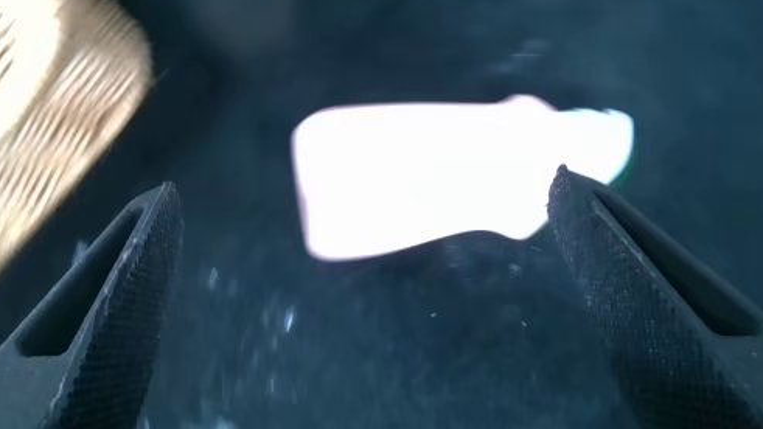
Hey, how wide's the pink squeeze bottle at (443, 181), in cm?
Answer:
Probably around 4.6 centimeters.
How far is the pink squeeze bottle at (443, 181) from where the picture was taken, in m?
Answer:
It's about 0.177 meters away.
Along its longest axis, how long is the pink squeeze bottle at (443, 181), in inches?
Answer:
I'd put the pink squeeze bottle at (443, 181) at 4.9 inches.
